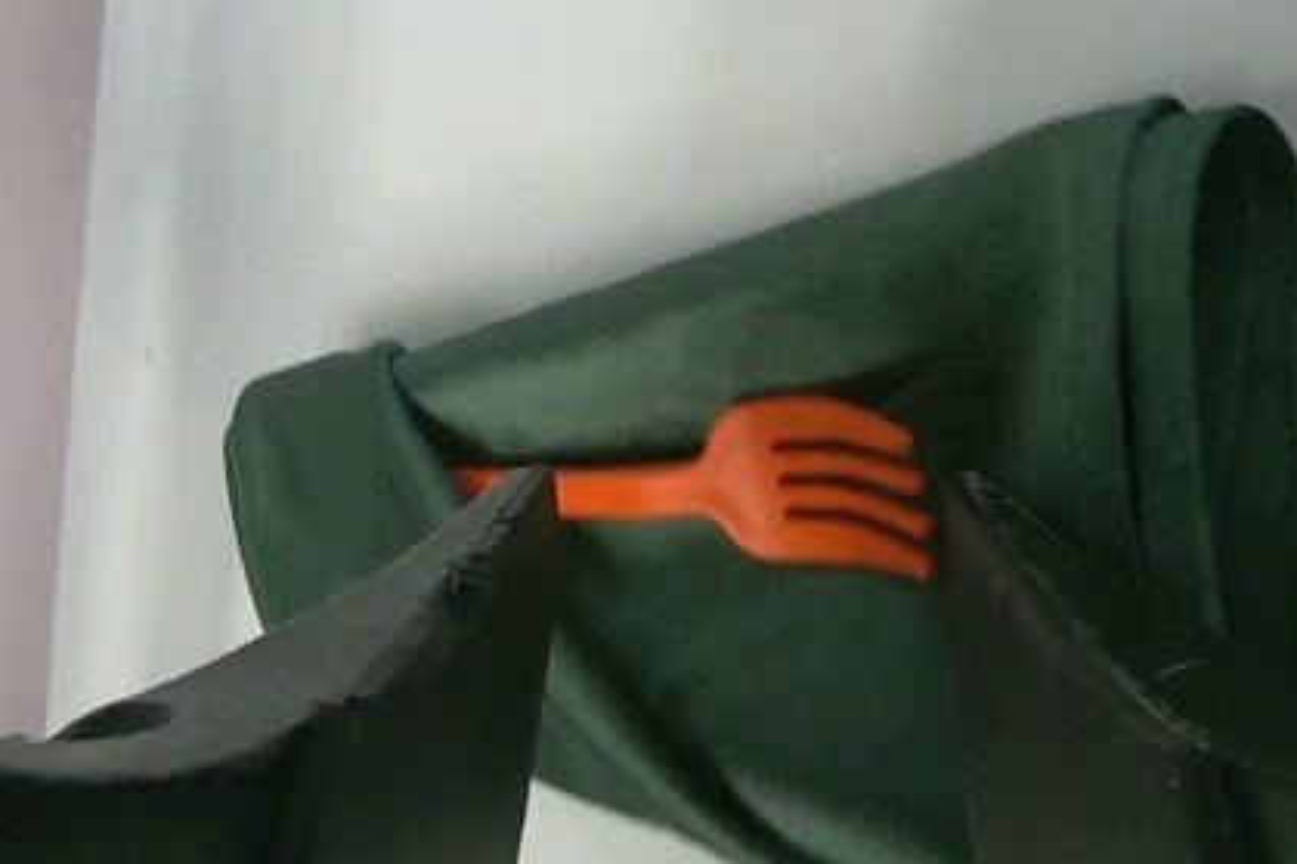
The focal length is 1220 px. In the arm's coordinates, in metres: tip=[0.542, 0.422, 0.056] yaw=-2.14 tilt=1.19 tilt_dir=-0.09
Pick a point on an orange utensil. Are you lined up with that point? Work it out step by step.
Orange utensil: pixel (806, 478)
Going straight down, the gripper lands at: (798, 489)
Gap right in the image ≈ -0.001 m
Gap up in the image ≈ 0.001 m
Image right, in the arm's axes = (cos(yaw), sin(yaw)) = (cos(-2.14), sin(-2.14)) = (-0.539, -0.842)
Image up, in the arm's axes = (-sin(yaw), cos(yaw)) = (0.842, -0.539)
Move = gap right × image right + gap up × image up = -0.001 × (-0.539, -0.842) + 0.001 × (0.842, -0.539) = (0.001, 0.000) m
Target = tip + move = (0.542, 0.422) + (0.001, 0.000) = (0.543, 0.422) m
Distance to move = √(0.001² + 0.000²) = 0.001 m
Lined up (within 0.02 m)? 0.001 < 0.02, so yes
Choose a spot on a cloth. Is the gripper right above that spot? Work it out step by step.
Cloth: pixel (1072, 301)
Going straight down, the gripper lands at: (798, 489)
Gap right in the image ≈ 0.045 m
Gap up in the image ≈ 0.019 m
Image right, in the arm's axes = (cos(yaw), sin(yaw)) = (cos(-2.14), sin(-2.14)) = (-0.539, -0.842)
Image up, in the arm's axes = (-sin(yaw), cos(yaw)) = (0.842, -0.539)
Move = gap right × image right + gap up × image up = 0.045 × (-0.539, -0.842) + 0.019 × (0.842, -0.539) = (-0.008, -0.048) m
Target = tip + move = (0.542, 0.422) + (-0.008, -0.048) = (0.534, 0.374) m
Distance to move = √((-0.008)² + (-0.048)²) = 0.049 m
Lined up (within 0.02 m)? 0.049 ≥ 0.02, so no
